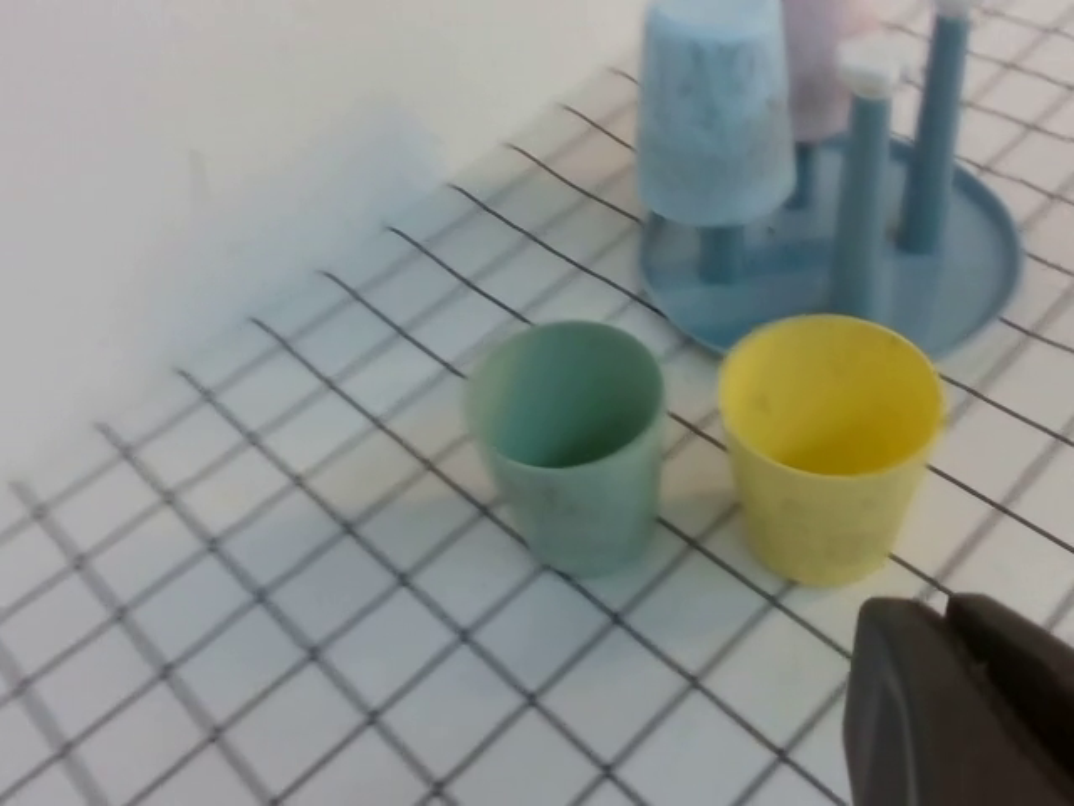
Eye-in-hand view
How wide do my fingers need to spread to hold the yellow cup, in cm? Use a full sentence. Answer: Measured across, the yellow cup comes to 7.3 centimeters.
Which one is more distant from the lens: the yellow cup or the cup stand? Use a full sentence. Answer: Of the yellow cup and the cup stand, the camera is farther from the cup stand.
